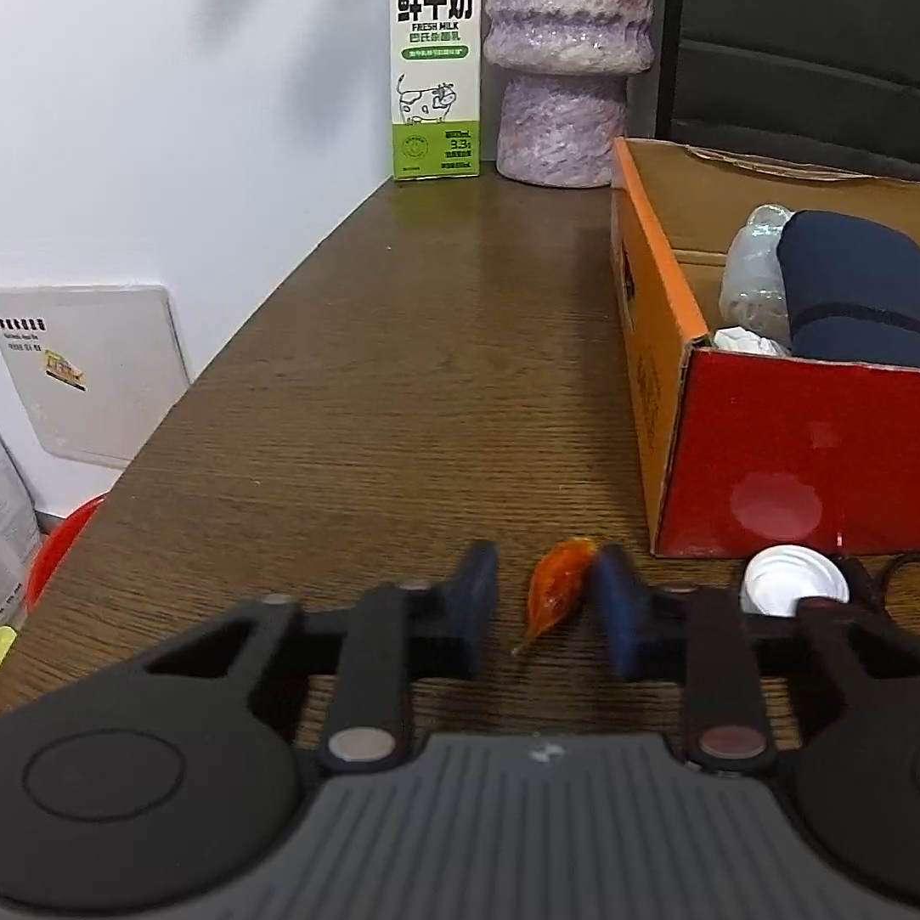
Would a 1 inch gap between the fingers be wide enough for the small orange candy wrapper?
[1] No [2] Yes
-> 2
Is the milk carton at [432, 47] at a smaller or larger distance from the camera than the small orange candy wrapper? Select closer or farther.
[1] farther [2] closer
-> 1
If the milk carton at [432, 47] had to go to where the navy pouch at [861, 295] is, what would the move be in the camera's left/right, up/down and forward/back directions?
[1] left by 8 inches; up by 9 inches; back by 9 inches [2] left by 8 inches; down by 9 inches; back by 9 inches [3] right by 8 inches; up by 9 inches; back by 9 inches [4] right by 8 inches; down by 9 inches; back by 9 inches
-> 4
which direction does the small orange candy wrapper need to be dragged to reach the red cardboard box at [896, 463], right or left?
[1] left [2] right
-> 2
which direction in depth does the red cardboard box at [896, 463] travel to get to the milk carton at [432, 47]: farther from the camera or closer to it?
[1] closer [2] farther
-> 2
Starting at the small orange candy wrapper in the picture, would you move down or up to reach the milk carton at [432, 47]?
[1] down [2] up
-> 2
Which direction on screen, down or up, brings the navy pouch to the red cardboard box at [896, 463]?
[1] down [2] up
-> 1
